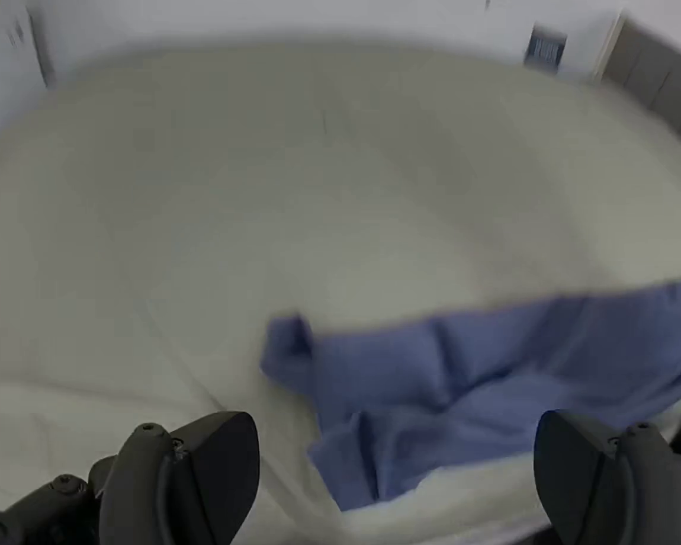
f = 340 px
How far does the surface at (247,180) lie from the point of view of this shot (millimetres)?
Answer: 390 mm.
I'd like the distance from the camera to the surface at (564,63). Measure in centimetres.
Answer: Looks like 99.9 cm.
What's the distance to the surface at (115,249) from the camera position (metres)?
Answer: I'd say 0.320 m.
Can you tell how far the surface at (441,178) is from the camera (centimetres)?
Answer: Its depth is about 41.6 cm.
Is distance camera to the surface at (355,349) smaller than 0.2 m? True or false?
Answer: False.
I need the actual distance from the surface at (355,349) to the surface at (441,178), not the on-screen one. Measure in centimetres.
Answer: My estimate is 27.4 cm.
